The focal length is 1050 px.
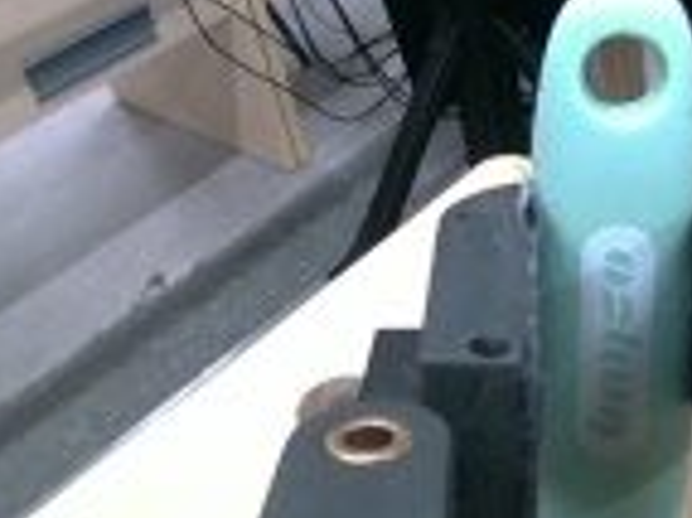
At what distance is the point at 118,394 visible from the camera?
5.296ft

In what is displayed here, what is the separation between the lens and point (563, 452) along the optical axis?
117mm

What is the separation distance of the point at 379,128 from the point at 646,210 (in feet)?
6.396

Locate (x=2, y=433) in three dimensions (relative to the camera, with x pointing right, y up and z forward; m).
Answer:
(-0.482, -0.248, 1.608)

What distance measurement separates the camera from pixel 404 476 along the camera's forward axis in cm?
6.8

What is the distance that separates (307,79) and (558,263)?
2.053 meters

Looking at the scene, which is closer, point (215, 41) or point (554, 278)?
point (554, 278)

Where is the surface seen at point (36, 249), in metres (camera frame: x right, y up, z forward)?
(-0.533, 0.020, 1.953)

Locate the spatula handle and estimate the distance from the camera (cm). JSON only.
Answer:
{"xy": [616, 360], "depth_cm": 10.7}

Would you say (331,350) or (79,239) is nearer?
(331,350)

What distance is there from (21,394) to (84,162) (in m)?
0.637

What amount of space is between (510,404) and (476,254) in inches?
0.75

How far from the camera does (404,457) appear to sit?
2.76 inches

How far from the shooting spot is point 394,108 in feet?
6.800

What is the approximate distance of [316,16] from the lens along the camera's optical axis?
217.0cm

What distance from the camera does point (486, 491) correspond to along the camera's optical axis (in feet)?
0.260

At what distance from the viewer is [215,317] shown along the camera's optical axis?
170.7 centimetres

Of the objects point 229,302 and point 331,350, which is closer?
point 331,350
